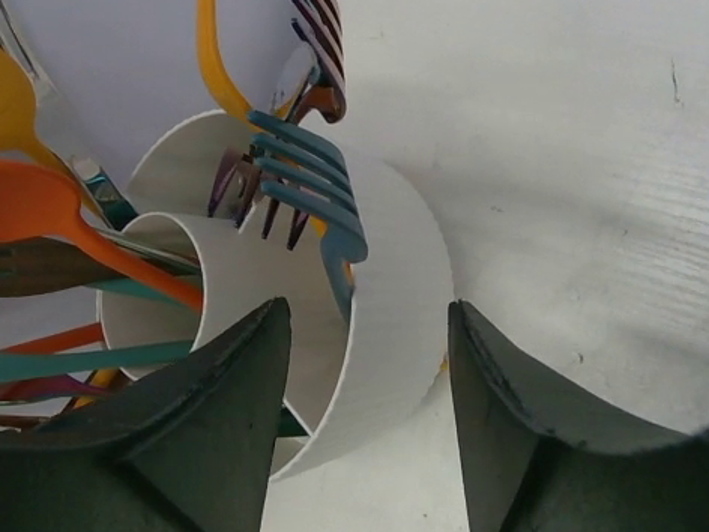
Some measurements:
What's the camera depth reading for the spot at pixel (588, 358)? Depth: 23.8 centimeters.
If you measured from the camera, would the spot at pixel (144, 335) or the spot at pixel (105, 441) be closer? I'd say the spot at pixel (105, 441).
How far is the spot at pixel (144, 335) located from the spot at pixel (9, 196)? Best guess: 8.6 centimeters.
What's the range from the camera to the spot at pixel (595, 272)? Somewhere near 23.8 centimeters.
